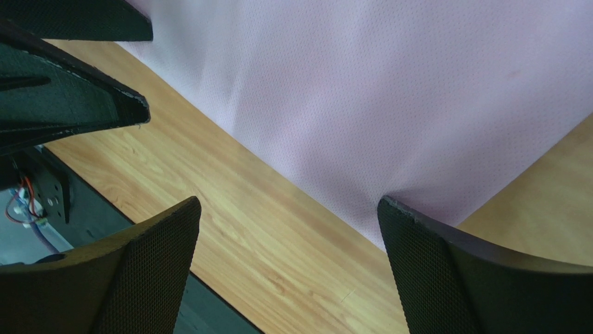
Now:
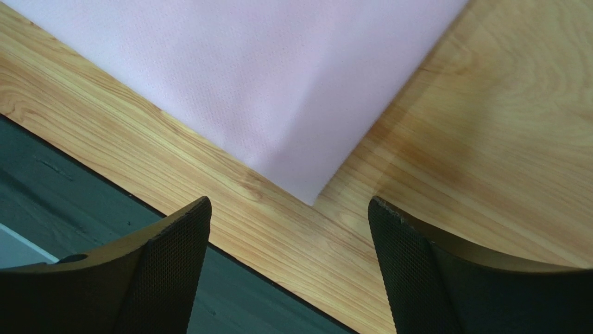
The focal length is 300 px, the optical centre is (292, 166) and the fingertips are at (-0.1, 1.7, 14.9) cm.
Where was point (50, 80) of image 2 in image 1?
[141, 187]
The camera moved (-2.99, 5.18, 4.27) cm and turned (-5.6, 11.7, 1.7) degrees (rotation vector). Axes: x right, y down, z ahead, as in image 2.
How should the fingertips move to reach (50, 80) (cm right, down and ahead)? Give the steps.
Match in image 1: (141, 187)
Lens distortion: small
Corrected for the turn = (141, 187) rotated by (5.6, -11.7, -1.7) degrees = (55, 164)
Disparity in y = 164 - 80 = 84 px
Pixels from centre = 164 - 166 = -2 px
Depth = (focal length × move down - pixels from centre × move ahead) / disparity = (300 × 5.18 - (-2) × 4.27) / 84 = (1554 - (-8.54)) / 84 = 1562.54 / 84 = 18.6 cm
Right of the camera ≈ -15.3 cm
Down from the camera ≈ -5.4 cm
Offset = (right, down, depth) - fingertips = (-15.3, -5.4, 18.6) - (-0.1, 1.7, 14.9) = (-15.2, -7.1, 3.7) cm
Is that point where the fingertips would close? no
